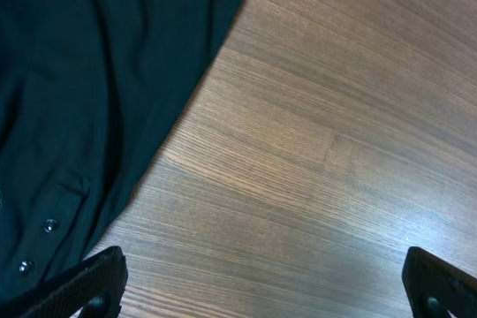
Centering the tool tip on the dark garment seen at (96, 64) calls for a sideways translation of 15.4 centimetres left.
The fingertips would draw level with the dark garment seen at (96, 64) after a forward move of 19.7 centimetres.
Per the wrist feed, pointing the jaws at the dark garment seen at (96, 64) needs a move up.
